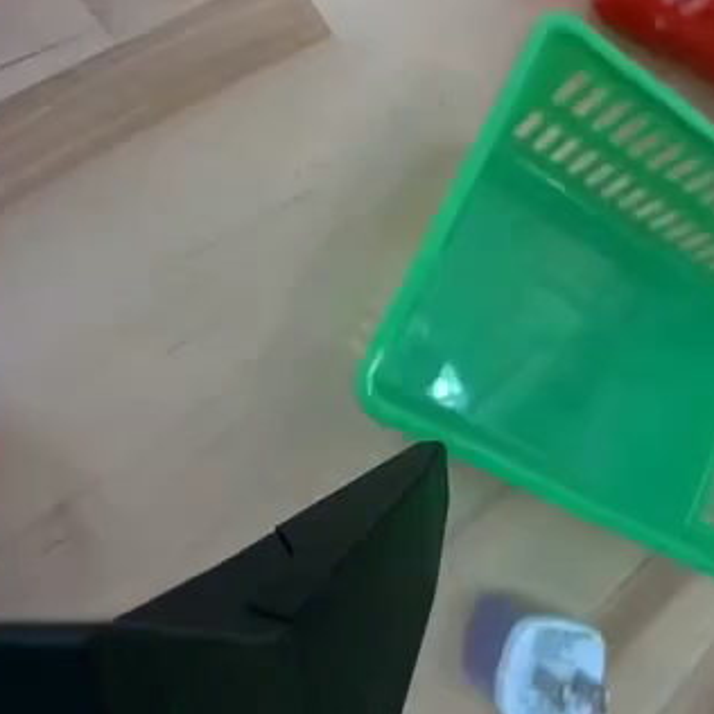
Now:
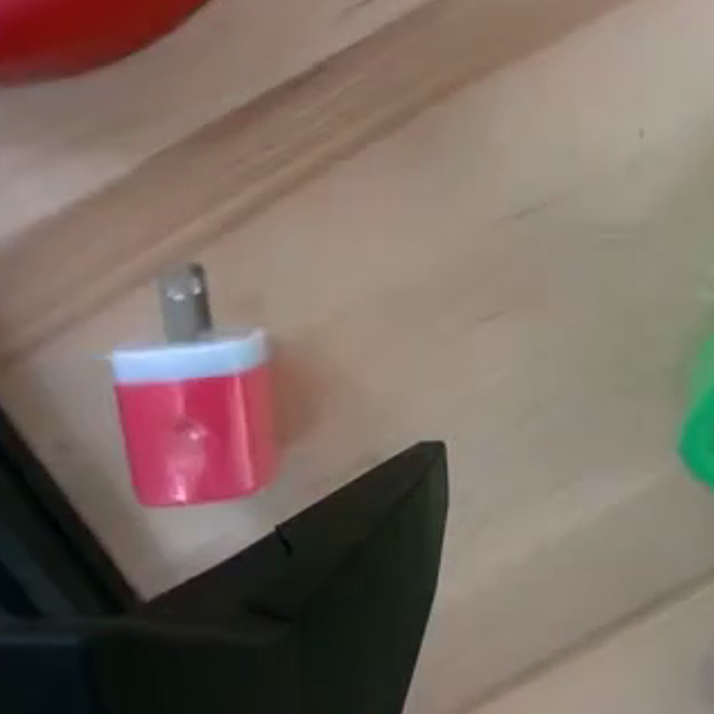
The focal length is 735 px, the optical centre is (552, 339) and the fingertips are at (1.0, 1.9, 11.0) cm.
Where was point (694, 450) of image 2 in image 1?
[371, 399]
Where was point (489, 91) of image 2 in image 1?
[144, 145]
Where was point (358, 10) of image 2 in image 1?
out of view
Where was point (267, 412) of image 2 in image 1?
out of view
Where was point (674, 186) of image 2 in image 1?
[334, 218]
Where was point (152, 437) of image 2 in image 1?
out of view
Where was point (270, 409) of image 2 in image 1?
out of view
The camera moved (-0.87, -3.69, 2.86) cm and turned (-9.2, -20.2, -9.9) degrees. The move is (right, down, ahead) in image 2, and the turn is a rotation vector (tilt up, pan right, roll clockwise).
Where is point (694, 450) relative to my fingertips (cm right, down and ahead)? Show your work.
Same point in image 1: (371, 399)
Lens distortion: small
Without the rotation = (371, 399) rotated by (9.2, 20.2, 9.9) degrees = (636, 271)
Disparity in y = 271 − 450 = -179 px
Pixels from centre = 271 − 339 = -68 px
Depth = (focal length × move down − pixels from centre × move ahead) / disparity = (735 × (-3.69) − (-68) × 2.86) / (-179) = (-2712.15 − (-194.48)) / (-179) = -2517.67 / (-179) = 14.1 cm
Right of the camera = (x − centre x) × depth / focal length = (694 − 552) × 14.1 / 735 = 2.7 cm
Down from the camera = (y − centre y) × depth / focal length = (450 − 339) × 14.1 / 735 = 2.1 cm
From the fingertips = (right, down, depth) − fingertips = (2.7, 2.1, 14.1) − (1.0, 1.9, 11.0) = (1.7, 0.2, 3.1) cm
Between the fingers? no
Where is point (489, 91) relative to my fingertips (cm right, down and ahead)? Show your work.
Same point in image 1: (144, 145)
Lens distortion: small
Without the rotation = (144, 145) rotated by (9.2, 20.2, 9.9) degrees = (469, -2)
Disparity in y = -2 − 91 = -93 px
Pixels from centre = -2 − 339 = -341 px
Depth = (focal length × move down − pixels from centre × move ahead) / disparity = (735 × (-3.69) − (-341) × 2.86) / (-93) = (-2712.15 − (-975.26)) / (-93) = -1736.89 / (-93) = 18.7 cm
Right of the camera = (x − centre x) × depth / focal length = (489 − 552) × 18.7 / 735 = -1.6 cm
Down from the camera = (y − centre y) × depth / focal length = (91 − 339) × 18.7 / 735 = -6.3 cm
From the fingertips = (right, down, depth) − fingertips = (-1.6, -6.3, 18.7) − (1.0, 1.9, 11.0) = (-2.6, -8.2, 7.7) cm
Between the fingers? no
